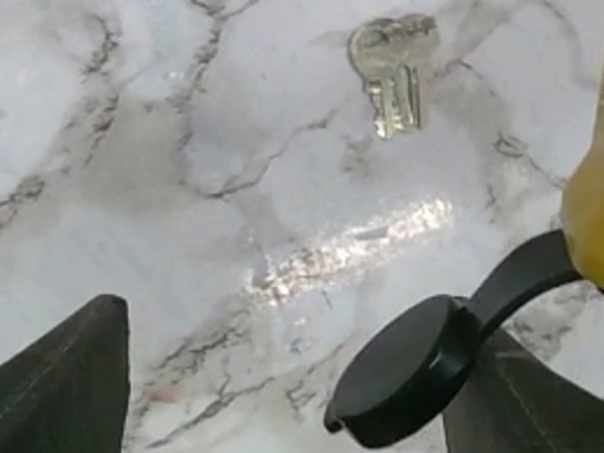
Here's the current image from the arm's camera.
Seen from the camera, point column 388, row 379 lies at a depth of 134 millimetres.
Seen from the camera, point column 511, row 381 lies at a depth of 105 millimetres.
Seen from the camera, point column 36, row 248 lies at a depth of 293 millimetres.
